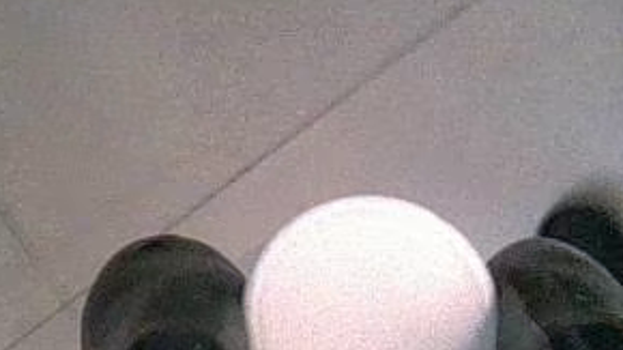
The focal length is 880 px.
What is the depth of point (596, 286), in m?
0.087
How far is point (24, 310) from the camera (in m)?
0.684
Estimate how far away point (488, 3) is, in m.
0.592
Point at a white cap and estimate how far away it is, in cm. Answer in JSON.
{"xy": [370, 299], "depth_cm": 8.8}
